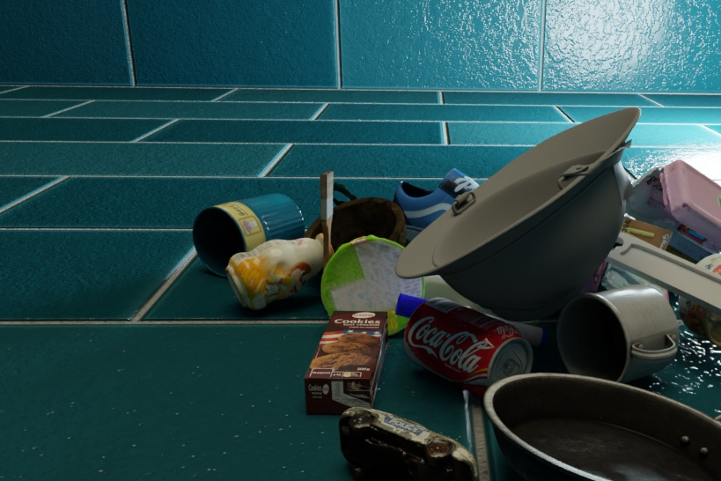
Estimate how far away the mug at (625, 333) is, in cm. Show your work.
Edges: (556, 335), (679, 335)
True size across the view ≈ 10.4 cm
Size in pixels = 679 - 556 = 123 px
Focal length ≈ 810 px
Depth = focal length · true size / size in pixels = 810 · 10.4 / 123 = 68.5 cm
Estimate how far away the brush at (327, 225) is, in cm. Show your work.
Edges: (325, 171), (325, 268)
True size across the view ≈ 9.9 cm
Size in pixels = 268 - 171 = 97 px
Depth = focal length · true size / size in pixels = 810 · 9.9 / 97 = 82.7 cm
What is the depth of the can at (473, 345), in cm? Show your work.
Edges: (395, 312), (532, 366)
True size across the view ≈ 12.4 cm
Size in pixels = √((532 - 395)² + (366 - 312)²) = 147 px
Depth = focal length · true size / size in pixels = 810 · 12.4 / 147 = 68.3 cm
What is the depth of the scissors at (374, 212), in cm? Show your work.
Edges: (333, 216), (405, 216)
True size across the view ≈ 9.5 cm
Size in pixels = 405 - 333 = 72 px
Depth = focal length · true size / size in pixels = 810 · 9.5 / 72 = 106.9 cm
